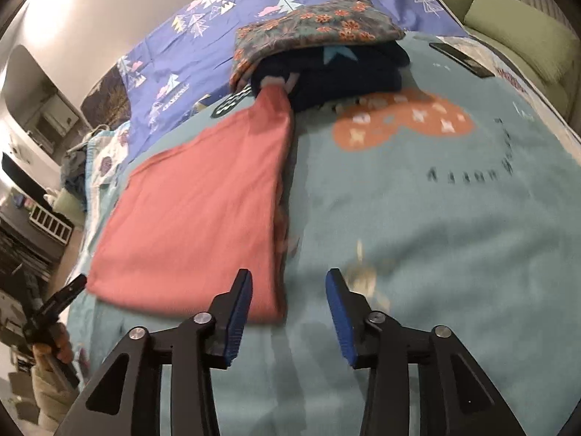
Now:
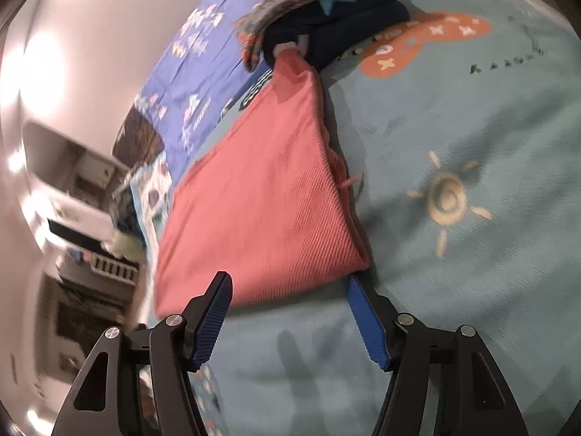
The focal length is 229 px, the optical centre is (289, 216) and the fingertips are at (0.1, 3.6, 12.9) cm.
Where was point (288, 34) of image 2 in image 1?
[281, 71]
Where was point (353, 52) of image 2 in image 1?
[334, 107]
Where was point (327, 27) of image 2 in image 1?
[320, 74]
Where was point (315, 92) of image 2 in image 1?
[284, 143]
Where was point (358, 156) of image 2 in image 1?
[301, 219]
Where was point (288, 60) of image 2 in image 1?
[272, 95]
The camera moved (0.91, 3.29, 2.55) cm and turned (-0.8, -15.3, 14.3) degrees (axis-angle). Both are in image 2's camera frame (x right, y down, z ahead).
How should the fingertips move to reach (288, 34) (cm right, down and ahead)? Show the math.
In image 1: (281, 71)
Lens distortion: too large to triangulate
Depth by eye ≈ 19.5 cm
Right of the camera ≈ 0.0 cm
Down from the camera ≈ -20.3 cm
From the fingertips = (right, down, depth) - fingertips = (0.0, -20.3, 19.5) - (0.1, 3.6, 12.9) = (-0.1, -23.9, 6.6) cm
Would closing now pinch that exact spot? no
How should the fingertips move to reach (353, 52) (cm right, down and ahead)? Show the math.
In image 1: (334, 107)
Lens distortion: too large to triangulate
Depth by eye ≈ 19.2 cm
Right of the camera ≈ 7.0 cm
Down from the camera ≈ -17.7 cm
From the fingertips = (right, down, depth) - fingertips = (7.0, -17.7, 19.2) - (0.1, 3.6, 12.9) = (6.9, -21.3, 6.3) cm
Would closing now pinch that exact spot? no
